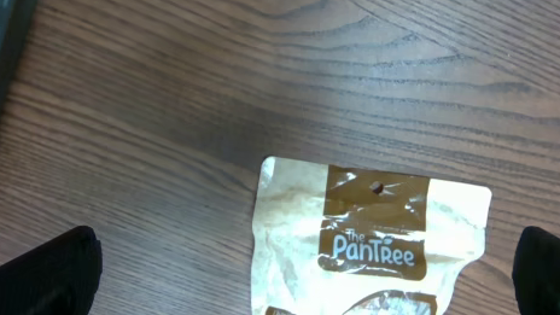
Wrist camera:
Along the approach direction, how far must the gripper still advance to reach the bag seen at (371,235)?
5.3 inches
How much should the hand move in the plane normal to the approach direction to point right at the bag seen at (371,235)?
1.9 inches to the right; 4.9 inches down
